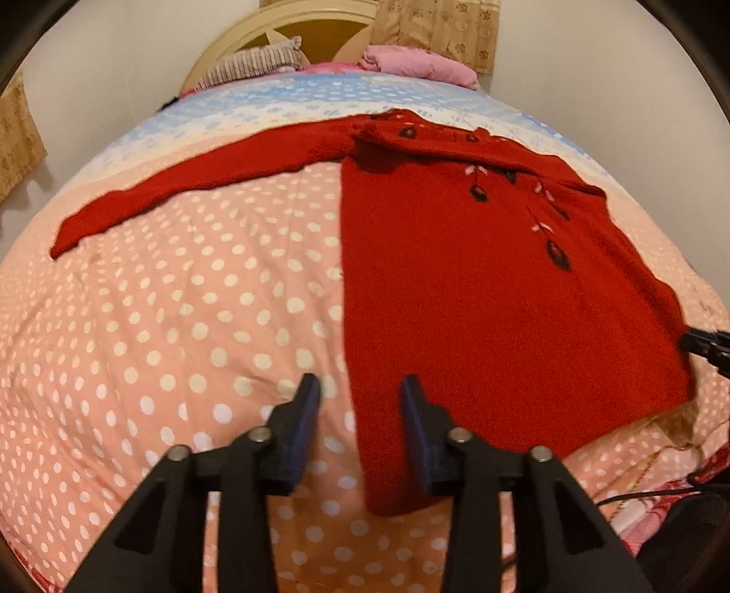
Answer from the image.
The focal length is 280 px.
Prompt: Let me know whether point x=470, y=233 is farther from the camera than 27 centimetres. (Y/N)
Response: N

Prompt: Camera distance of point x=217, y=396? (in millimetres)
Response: 122 millimetres

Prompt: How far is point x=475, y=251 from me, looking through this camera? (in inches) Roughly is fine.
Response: 7 inches

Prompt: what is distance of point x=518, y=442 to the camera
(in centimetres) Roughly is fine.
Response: 11 centimetres

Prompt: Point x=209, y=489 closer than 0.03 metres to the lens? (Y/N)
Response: N

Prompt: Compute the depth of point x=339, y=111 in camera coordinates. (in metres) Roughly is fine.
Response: 0.40 metres

